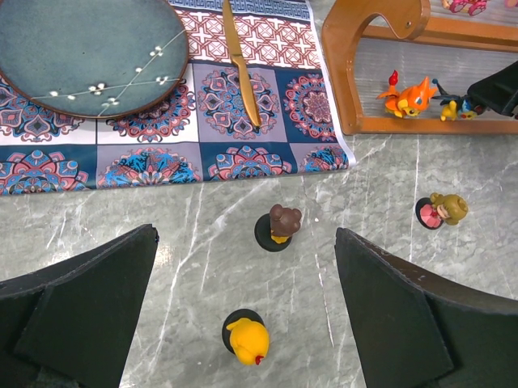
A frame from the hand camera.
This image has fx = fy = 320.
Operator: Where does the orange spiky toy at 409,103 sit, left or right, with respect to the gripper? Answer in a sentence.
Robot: Aligning the TCP with the orange spiky toy at 409,103 requires a shift to the right.
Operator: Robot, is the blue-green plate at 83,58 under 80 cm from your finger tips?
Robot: Yes.
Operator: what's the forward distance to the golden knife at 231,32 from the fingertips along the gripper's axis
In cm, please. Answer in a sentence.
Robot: To be level with the golden knife at 231,32, the gripper must still advance 38.3 cm.
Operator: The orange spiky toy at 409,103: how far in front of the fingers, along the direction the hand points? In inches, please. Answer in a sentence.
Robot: The fingertips would draw even with the orange spiky toy at 409,103 after a forward move of 10.8 in.
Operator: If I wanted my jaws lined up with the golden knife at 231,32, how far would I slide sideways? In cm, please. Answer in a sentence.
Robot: Relative to the jaws, the side-to-side position of the golden knife at 231,32 is 3.7 cm left.
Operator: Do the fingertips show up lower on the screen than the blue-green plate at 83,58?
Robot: Yes.
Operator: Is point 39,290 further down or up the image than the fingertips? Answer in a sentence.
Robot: Point 39,290 is further down in the image.
